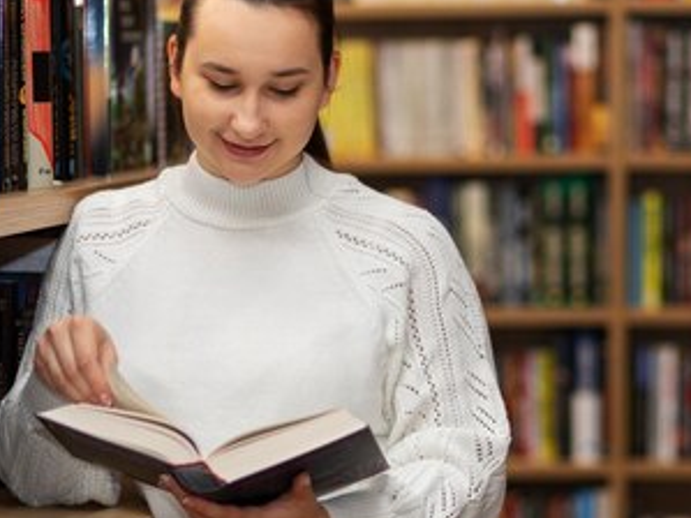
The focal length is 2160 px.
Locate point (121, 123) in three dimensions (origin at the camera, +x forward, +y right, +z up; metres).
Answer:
(2.42, -0.25, 0.15)

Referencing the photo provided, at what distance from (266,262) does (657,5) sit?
2297mm

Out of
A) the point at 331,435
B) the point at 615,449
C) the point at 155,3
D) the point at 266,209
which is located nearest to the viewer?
the point at 331,435

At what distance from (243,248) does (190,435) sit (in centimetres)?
24

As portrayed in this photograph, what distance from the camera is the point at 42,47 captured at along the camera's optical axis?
7.12 feet

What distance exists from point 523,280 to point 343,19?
629mm

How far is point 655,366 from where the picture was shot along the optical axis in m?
4.19

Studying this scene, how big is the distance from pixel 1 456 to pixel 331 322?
36 centimetres

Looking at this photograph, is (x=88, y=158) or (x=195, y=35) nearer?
(x=195, y=35)

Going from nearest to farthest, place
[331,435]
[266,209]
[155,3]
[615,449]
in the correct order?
[331,435] < [266,209] < [155,3] < [615,449]

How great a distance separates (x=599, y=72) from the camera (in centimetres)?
420

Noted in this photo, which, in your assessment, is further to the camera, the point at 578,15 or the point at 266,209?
the point at 578,15

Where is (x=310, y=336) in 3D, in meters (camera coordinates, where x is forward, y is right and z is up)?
(1.92, -0.03, -0.07)

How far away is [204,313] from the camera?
194 cm

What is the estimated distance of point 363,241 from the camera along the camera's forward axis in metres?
1.98

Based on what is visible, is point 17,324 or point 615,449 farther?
point 615,449

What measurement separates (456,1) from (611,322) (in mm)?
687

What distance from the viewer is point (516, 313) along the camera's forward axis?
164 inches

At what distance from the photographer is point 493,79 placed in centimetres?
420

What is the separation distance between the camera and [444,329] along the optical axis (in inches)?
77.8

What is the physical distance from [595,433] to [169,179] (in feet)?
7.55

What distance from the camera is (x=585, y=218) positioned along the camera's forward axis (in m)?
4.20

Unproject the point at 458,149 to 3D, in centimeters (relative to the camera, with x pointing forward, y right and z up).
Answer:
(421, 22, 21)
